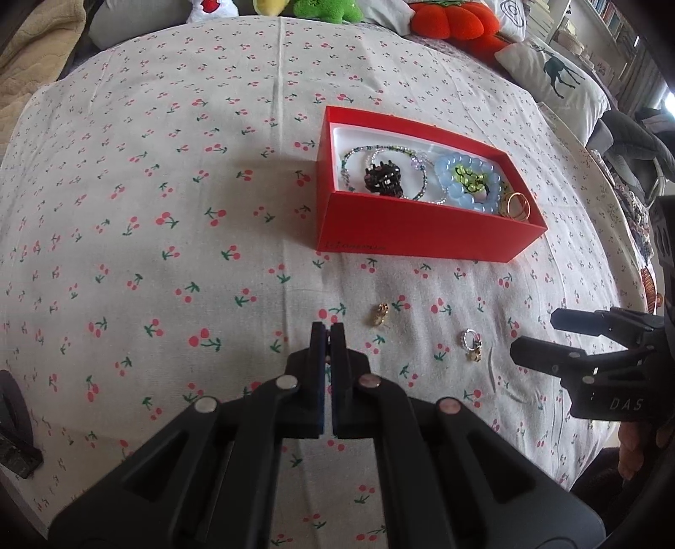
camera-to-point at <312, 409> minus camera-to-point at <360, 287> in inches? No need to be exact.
-4
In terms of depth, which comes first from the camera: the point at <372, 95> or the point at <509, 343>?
point at <509, 343>
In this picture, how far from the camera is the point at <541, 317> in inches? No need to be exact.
7
